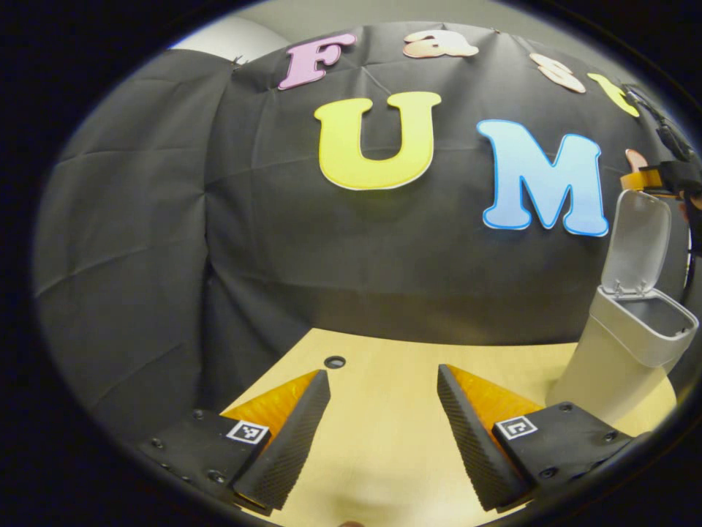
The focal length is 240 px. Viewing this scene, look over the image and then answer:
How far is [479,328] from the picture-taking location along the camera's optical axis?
1.811ft

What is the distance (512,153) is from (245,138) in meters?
0.848

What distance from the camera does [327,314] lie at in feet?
2.332

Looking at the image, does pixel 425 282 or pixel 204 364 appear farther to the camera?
pixel 204 364

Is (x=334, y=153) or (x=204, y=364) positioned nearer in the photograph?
(x=334, y=153)

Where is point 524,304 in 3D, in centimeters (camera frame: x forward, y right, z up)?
(48.7, 45.7, -12.2)

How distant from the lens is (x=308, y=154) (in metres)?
0.606

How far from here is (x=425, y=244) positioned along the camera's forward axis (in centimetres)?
55.3

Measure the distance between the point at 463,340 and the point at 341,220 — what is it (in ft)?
1.692

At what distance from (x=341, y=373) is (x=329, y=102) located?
0.860 m

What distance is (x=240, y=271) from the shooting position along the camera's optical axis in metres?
0.803

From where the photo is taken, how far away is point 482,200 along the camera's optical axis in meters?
0.477

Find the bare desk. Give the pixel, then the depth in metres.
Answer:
[379,439], 0.316 metres

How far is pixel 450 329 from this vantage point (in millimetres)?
583

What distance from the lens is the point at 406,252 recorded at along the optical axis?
57.6cm

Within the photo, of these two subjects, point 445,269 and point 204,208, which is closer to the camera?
point 445,269

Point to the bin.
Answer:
(624, 344)

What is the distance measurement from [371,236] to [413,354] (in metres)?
0.380

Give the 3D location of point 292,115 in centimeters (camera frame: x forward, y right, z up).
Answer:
(59.5, -20.5, 53.7)
